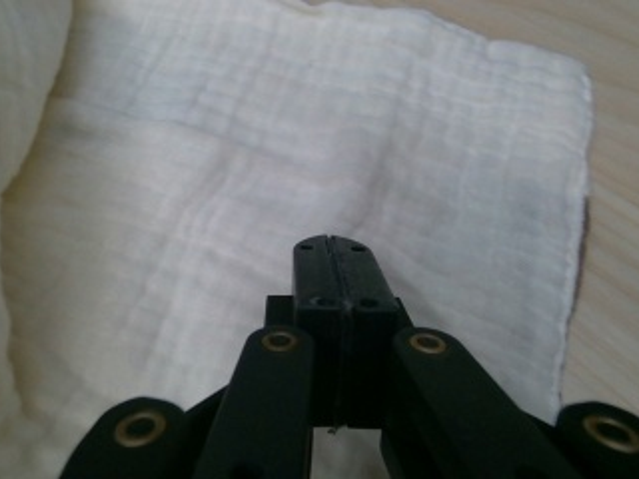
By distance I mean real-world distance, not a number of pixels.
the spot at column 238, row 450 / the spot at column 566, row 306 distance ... 9.7 cm.
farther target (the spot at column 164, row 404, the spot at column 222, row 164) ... The spot at column 222, row 164.
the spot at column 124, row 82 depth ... 13.9 cm.
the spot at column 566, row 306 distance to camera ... 11.4 cm.
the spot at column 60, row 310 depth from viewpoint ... 11.1 cm.
